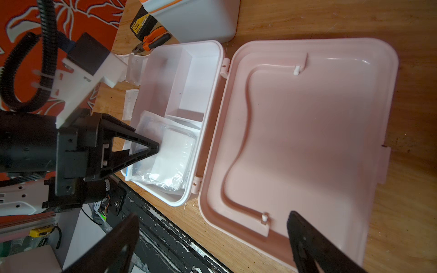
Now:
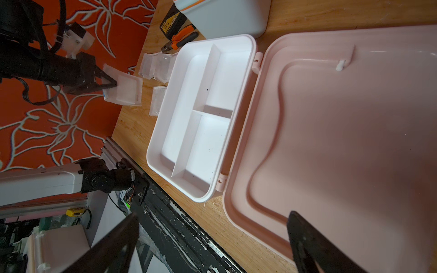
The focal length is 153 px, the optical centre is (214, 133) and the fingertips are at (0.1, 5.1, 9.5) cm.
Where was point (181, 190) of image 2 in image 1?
[158, 196]
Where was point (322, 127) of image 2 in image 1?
[285, 125]
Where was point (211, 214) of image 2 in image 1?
[191, 216]
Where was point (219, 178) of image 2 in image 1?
[194, 180]
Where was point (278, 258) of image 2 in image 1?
[255, 250]
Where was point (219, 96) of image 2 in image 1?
[191, 99]
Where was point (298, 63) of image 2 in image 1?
[261, 68]
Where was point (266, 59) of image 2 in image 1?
[233, 65]
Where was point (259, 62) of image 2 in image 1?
[227, 67]
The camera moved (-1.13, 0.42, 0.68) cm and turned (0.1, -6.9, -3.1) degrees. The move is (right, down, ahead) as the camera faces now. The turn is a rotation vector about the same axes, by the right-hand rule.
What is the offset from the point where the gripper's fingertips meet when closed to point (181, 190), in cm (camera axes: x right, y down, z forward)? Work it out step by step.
In image 1: (158, 196)
Lens distortion: small
With the camera's turn undone = (158, 196) rotated by (-0.1, 6.9, 3.1) degrees = (175, 191)
Parallax in x = 175 - 181 = -6 px, too small to triangulate
Estimated depth ≈ 21.5 cm
Right of the camera ≈ -4.6 cm
Down from the camera ≈ 7.4 cm
From the fingertips = (right, down, depth) - fingertips = (-4.6, 7.4, 21.5) - (0.1, 5.1, 9.5) = (-4.7, 2.3, 12.0) cm
Would closing now pinch that exact spot? no
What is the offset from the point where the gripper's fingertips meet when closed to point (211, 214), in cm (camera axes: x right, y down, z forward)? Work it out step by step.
In image 1: (191, 216)
Lens distortion: small
With the camera's turn undone = (191, 216) rotated by (-0.1, 6.9, 3.1) degrees = (205, 214)
Parallax in x = 205 - 211 = -6 px, too small to triangulate
Estimated depth ≈ 32.9 cm
Right of the camera ≈ -0.6 cm
Down from the camera ≈ 16.2 cm
From the fingertips = (right, down, depth) - fingertips = (-0.6, 16.2, 32.9) - (0.1, 5.1, 9.5) = (-0.7, 11.1, 23.4) cm
Would closing now pinch that exact spot? no
